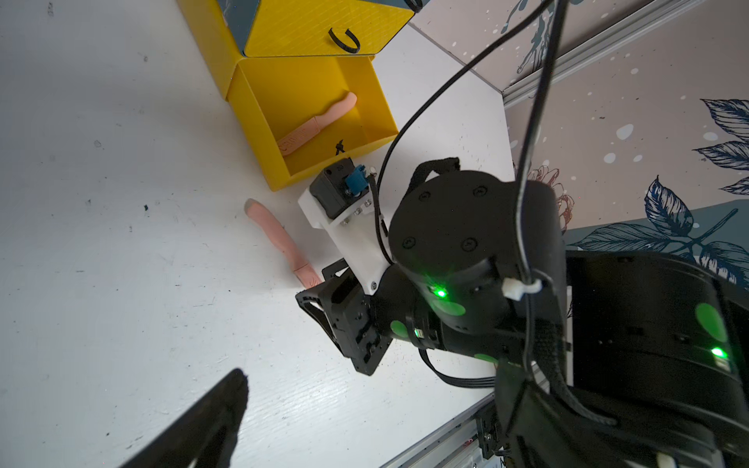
the drawer near (x=282, y=90) lateral side relative to the gripper: left
the drawer near (x=282, y=90) vert. offset from the gripper's centerline, wrist cam: 0.084m up
